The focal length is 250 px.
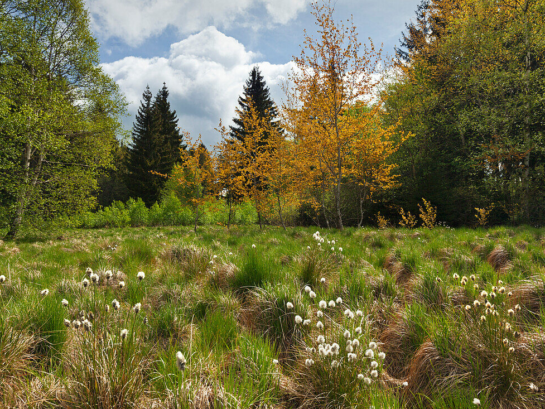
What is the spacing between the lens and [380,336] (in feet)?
7.17

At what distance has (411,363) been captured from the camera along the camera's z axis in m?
1.84

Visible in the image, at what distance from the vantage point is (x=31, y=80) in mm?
11307

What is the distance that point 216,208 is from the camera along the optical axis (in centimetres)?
1473

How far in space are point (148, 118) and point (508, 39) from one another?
125 ft

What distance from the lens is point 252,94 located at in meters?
29.2

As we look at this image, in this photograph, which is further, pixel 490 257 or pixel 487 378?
pixel 490 257

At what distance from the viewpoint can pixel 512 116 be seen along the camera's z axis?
34.9 ft

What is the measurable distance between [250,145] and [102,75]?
10.6 m

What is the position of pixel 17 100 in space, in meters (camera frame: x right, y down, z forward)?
(-11.62, -4.74, 11.73)

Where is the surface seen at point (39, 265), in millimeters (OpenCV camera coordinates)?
(-4144, 1095, 4568)

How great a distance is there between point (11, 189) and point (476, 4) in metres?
22.6

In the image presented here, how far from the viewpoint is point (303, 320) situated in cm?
231

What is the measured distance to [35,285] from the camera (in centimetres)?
325

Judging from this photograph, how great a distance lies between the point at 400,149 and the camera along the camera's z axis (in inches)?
603

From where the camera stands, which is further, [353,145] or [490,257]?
[353,145]

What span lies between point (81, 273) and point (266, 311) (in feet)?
11.4

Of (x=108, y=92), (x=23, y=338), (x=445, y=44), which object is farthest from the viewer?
(x=108, y=92)

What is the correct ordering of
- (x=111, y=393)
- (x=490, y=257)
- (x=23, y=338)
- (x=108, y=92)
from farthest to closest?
1. (x=108, y=92)
2. (x=490, y=257)
3. (x=23, y=338)
4. (x=111, y=393)

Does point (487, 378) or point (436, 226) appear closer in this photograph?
point (487, 378)

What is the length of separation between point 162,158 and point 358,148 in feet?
104

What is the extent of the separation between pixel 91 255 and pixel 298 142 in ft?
28.5

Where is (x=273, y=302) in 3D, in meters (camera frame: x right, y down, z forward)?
(0.01, 1.00, 2.52)
